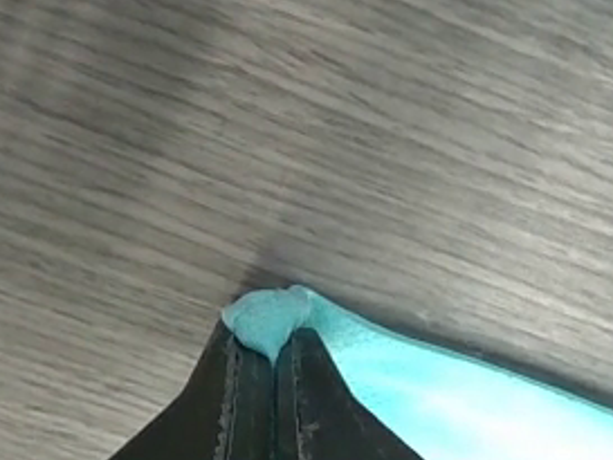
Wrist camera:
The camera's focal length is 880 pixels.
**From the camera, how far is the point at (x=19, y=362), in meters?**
Roughly 0.151 m

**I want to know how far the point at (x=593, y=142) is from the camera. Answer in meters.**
Roughly 0.143 m

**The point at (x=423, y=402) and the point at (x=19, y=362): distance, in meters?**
Roughly 0.071 m

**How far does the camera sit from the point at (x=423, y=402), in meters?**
Roughly 0.157 m

